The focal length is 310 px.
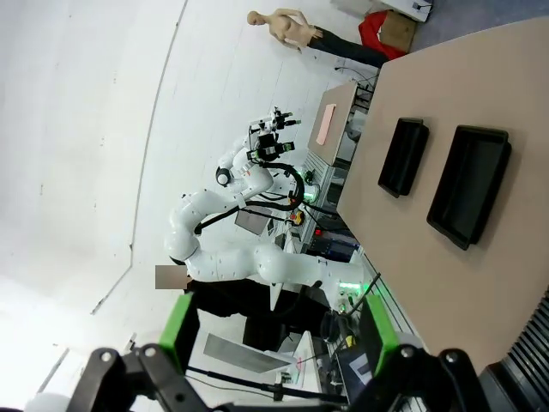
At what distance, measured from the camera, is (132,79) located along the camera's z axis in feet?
10.209

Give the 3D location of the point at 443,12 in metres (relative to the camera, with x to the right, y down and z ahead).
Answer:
(1.534, -1.834, 2.052)

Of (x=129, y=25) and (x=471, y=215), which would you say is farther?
(x=129, y=25)

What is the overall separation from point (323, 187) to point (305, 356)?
1168 millimetres

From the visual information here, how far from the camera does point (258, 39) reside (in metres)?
3.176

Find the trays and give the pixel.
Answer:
(403,156)

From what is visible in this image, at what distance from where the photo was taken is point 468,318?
37.8 centimetres

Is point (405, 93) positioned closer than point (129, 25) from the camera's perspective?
Yes

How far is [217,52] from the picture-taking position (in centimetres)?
316.7

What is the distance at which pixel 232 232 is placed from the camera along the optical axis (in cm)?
370.9

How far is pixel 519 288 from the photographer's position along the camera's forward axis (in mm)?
300

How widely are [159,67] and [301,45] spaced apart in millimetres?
1651

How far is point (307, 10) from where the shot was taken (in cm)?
309.1

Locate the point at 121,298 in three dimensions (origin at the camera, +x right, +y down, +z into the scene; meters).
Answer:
(-1.695, 0.927, 2.996)

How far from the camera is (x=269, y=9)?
3.088 metres

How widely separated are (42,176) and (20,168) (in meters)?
0.449

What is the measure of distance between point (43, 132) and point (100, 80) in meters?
1.086

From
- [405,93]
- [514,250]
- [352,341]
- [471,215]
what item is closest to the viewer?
[514,250]
